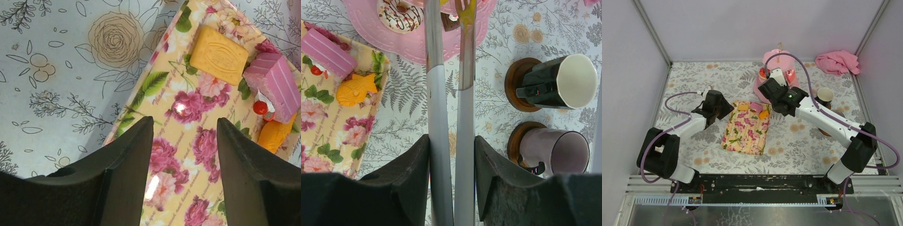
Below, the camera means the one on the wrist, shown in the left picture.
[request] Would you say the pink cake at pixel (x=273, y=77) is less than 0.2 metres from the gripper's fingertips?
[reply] Yes.
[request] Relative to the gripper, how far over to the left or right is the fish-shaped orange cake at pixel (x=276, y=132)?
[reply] 0.092 metres to the right.
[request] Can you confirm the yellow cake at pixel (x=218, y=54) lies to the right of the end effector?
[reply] Yes.
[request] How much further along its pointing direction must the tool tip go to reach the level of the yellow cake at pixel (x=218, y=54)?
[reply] About 0.084 metres.
